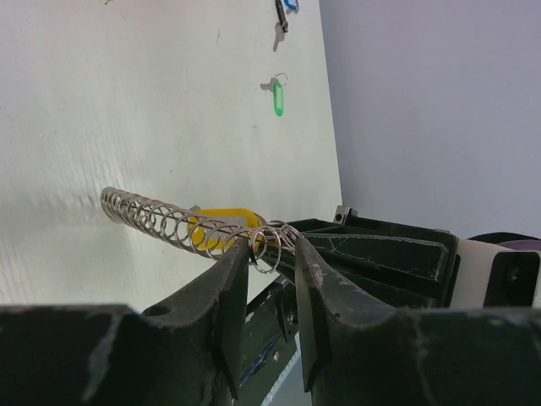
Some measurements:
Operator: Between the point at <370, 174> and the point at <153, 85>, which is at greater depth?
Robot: point at <370, 174>
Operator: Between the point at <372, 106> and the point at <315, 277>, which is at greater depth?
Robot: point at <372, 106>
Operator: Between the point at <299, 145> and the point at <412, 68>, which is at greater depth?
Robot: point at <412, 68>
